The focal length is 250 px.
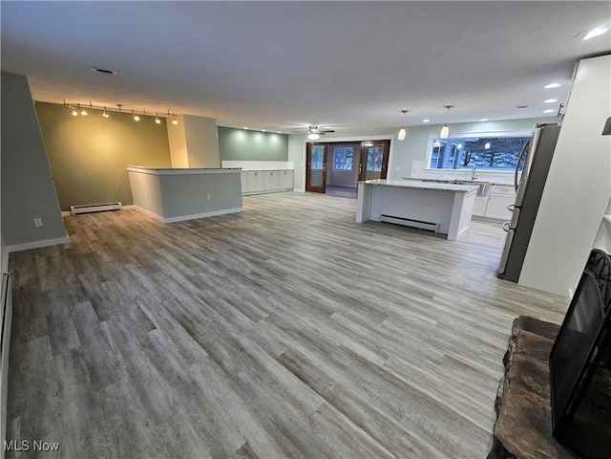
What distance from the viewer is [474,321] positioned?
2186mm

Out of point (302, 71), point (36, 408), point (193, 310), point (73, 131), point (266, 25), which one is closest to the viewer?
point (36, 408)

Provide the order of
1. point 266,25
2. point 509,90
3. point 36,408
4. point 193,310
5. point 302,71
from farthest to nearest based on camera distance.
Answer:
1. point 509,90
2. point 302,71
3. point 193,310
4. point 266,25
5. point 36,408

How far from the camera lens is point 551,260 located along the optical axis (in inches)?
106

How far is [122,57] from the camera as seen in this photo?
254cm

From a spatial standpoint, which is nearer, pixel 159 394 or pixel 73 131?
pixel 159 394

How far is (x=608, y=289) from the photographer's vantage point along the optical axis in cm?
109

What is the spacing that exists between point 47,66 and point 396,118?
592 cm

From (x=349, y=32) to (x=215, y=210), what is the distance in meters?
4.89

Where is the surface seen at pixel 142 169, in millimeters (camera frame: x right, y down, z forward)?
(-3530, -1294, 5348)

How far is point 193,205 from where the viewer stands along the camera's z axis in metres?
5.52

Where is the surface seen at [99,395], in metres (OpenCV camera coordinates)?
(-1.21, 0.97, 1.45)

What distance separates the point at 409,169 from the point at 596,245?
545cm

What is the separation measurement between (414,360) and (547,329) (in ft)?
3.25

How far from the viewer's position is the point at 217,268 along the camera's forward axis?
3141 mm

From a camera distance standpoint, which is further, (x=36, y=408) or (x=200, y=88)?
(x=200, y=88)

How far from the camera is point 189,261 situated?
131 inches

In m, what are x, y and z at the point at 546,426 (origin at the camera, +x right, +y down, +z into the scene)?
(1.10, 0.89, 1.12)

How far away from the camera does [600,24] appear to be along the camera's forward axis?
1.77m

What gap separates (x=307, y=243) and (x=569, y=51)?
3519 millimetres

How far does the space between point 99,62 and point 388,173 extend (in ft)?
23.6

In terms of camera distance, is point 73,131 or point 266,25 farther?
point 73,131

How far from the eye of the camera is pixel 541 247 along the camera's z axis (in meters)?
2.72
